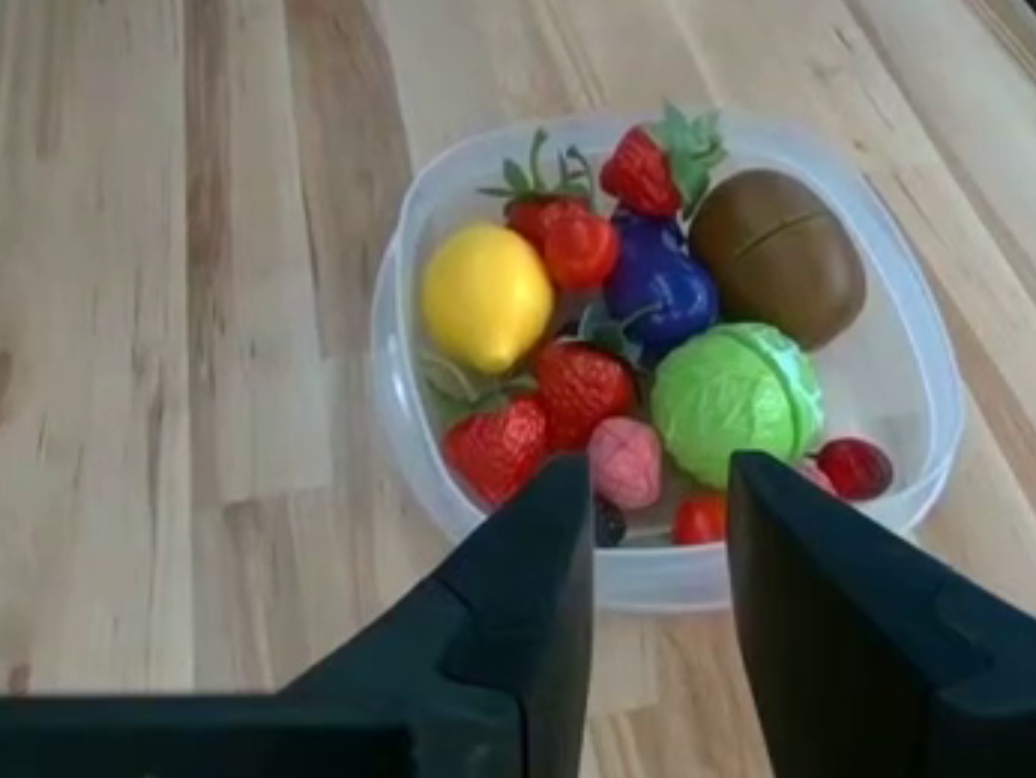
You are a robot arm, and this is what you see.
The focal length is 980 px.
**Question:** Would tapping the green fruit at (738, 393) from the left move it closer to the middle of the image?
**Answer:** no

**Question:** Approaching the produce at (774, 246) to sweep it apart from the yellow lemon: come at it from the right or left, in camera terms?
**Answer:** left

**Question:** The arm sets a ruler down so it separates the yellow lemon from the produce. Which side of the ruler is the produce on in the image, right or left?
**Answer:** right

